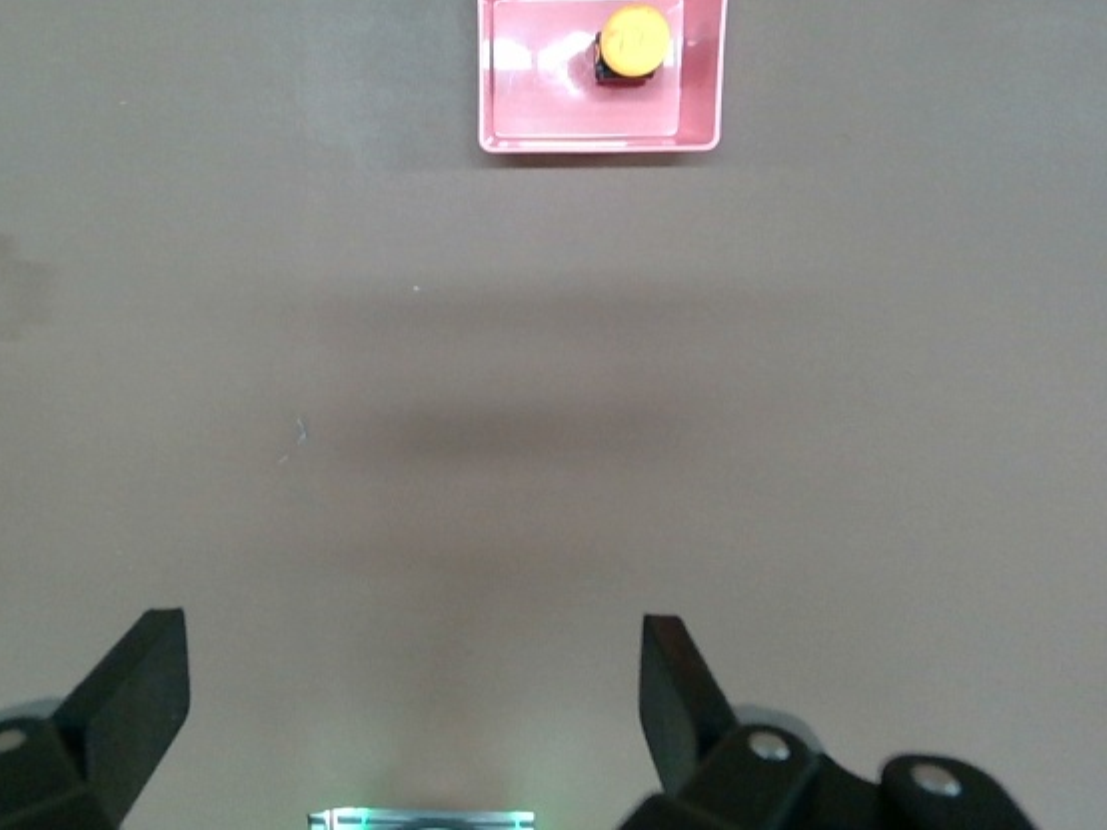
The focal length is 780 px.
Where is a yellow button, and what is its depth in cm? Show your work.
Location: (634, 35)
Edges: (635, 5), (635, 77)
Size in the image = 77 - 5 = 72 px
Actual size ≈ 4.0 cm
Depth = focal length · actual size / size in the image = 780 · 4.0 / 72 = 43.3 cm
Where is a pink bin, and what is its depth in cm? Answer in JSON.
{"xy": [540, 5], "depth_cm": 50.8}
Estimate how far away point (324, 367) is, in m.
0.57
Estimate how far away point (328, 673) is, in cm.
63.1
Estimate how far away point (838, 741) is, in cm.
63.8
